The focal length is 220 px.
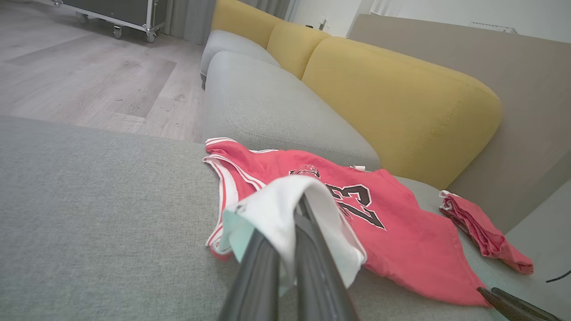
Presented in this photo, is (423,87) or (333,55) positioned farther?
(333,55)

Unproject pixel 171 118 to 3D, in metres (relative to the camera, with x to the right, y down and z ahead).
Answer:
(-0.586, -0.265, 1.116)

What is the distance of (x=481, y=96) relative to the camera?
0.642 m

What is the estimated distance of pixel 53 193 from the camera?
0.187m

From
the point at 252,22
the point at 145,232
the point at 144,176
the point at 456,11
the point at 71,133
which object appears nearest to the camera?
the point at 145,232

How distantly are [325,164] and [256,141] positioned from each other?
220mm

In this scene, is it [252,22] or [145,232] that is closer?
[145,232]

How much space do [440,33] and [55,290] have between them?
1.450m

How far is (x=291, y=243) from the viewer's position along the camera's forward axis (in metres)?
0.072

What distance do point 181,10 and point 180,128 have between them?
2.595m

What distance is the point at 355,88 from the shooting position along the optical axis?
3.363 feet

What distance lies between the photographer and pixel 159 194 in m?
0.229

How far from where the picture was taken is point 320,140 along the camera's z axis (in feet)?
2.129

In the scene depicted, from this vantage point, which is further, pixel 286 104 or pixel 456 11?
pixel 456 11

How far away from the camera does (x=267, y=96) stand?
75.1 centimetres

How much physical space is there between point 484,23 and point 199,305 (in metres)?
1.659

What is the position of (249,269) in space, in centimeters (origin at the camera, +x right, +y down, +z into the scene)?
(-1.0, 2.8, 6.1)

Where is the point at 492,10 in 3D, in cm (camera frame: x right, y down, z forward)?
(105.3, -81.2, 103.3)

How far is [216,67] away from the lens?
1.073 meters

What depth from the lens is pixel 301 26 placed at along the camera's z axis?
182.1 cm

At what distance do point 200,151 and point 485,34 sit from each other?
1.180 metres

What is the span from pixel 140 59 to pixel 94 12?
2.189 feet

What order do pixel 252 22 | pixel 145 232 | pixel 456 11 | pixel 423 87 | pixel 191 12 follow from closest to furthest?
pixel 145 232
pixel 423 87
pixel 456 11
pixel 252 22
pixel 191 12
